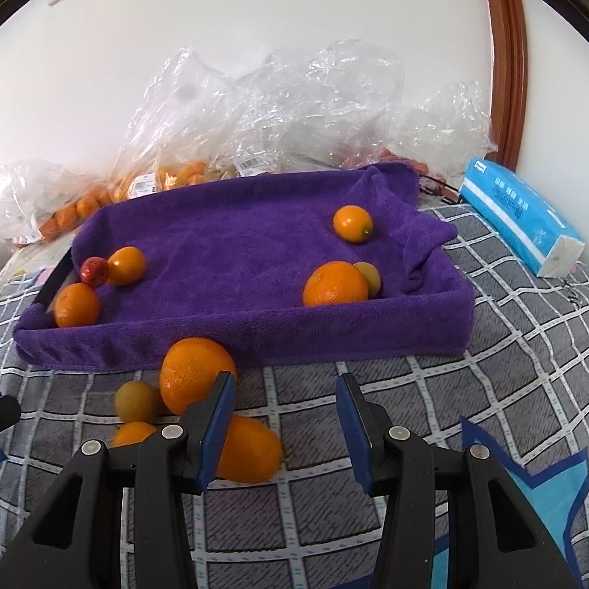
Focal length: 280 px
**Question:** is the round orange fruit at (352, 221) thinner than 0.6 in across
**Answer:** no

**Question:** Can you measure the purple towel-lined tray at (234, 252) to the round orange fruit at (352, 221)?
**Answer:** 4.0 in

**Question:** At what distance from the camera does the purple towel-lined tray appear?
**Answer:** 9.2 in

**Question:** If I'm looking through this camera, how far away is the round orange fruit at (352, 221)?
**Answer:** 8.5 in

